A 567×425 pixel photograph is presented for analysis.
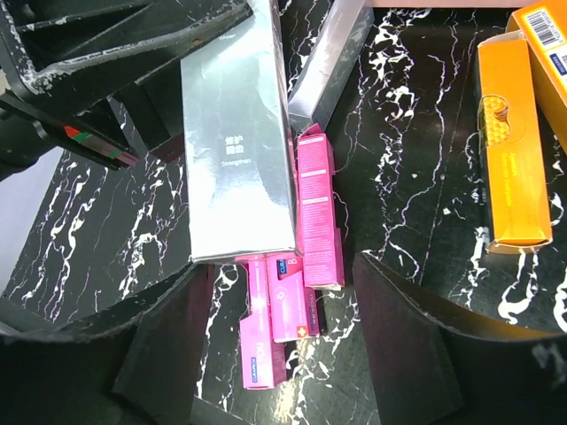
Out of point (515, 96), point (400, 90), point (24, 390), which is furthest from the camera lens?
point (400, 90)

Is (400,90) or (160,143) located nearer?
(160,143)

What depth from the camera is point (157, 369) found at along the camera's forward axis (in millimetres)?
86

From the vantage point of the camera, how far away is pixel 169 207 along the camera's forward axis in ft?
1.524

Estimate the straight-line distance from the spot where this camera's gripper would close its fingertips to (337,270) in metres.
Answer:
0.188

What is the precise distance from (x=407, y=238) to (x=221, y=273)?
211 mm

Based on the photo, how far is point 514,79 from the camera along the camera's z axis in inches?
11.81

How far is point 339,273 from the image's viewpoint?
1.098 ft

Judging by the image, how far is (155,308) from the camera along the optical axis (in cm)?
8.6

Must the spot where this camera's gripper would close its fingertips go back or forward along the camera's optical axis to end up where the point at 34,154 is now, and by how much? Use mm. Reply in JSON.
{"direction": "forward", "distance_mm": 19}

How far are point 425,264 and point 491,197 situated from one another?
0.086 meters

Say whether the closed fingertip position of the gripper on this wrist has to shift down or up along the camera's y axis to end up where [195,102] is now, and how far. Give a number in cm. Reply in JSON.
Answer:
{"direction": "up", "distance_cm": 6.2}

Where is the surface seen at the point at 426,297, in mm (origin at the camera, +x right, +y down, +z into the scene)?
(37, 22, 92)

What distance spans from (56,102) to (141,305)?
8.5cm

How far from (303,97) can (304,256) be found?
173 mm

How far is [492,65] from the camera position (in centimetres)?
31.0

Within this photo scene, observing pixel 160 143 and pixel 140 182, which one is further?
pixel 140 182

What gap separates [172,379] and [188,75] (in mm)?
104

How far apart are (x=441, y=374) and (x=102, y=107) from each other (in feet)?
0.568

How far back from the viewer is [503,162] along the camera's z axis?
0.284 metres

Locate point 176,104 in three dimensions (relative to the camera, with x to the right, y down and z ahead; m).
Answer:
(-0.056, -0.057, 0.176)

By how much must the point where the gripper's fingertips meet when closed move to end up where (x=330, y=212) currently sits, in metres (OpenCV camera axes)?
(0.044, -0.023, 0.192)

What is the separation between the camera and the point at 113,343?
0.065m

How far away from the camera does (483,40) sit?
370 mm

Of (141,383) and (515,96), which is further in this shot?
(515,96)

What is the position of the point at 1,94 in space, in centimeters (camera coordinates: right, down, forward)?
(-9.8, -4.2, 11.8)

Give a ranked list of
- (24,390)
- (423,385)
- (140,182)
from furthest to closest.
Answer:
(140,182)
(423,385)
(24,390)
